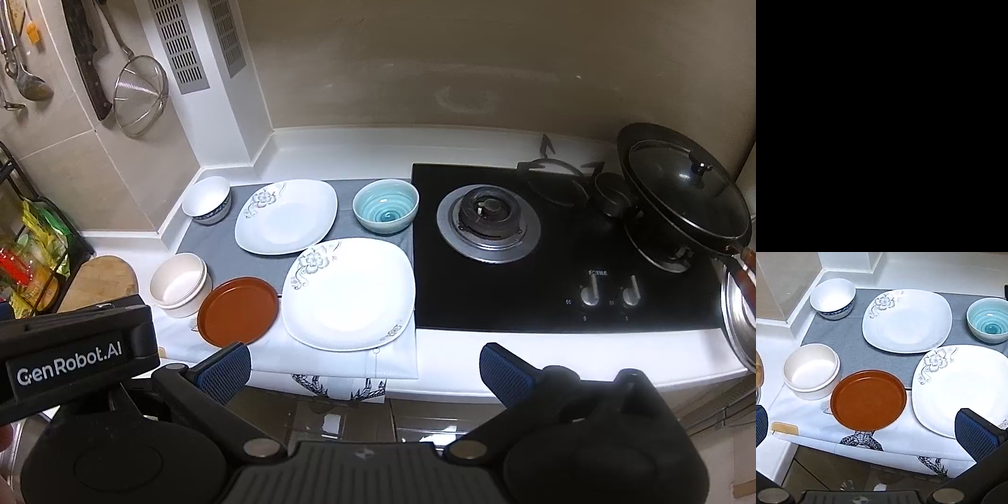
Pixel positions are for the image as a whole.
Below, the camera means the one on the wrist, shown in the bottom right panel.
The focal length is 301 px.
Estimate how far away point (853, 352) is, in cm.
67.8
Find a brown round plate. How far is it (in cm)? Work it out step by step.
Pixel: (869, 400)
Edge pixels: (830, 400), (906, 400)
Size in the image = 906 - 830 = 76 px
True size ≈ 14.9 cm
Distance = focal length * true size / size in the image = 301 * 14.9 / 76 = 59.0 cm
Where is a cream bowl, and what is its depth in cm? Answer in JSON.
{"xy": [812, 372], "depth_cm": 64.1}
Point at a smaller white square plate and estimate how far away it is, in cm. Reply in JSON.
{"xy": [907, 320], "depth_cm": 71.4}
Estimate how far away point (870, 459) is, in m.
0.512
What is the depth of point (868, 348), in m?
0.680
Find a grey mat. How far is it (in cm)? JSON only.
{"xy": [849, 348], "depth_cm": 69.0}
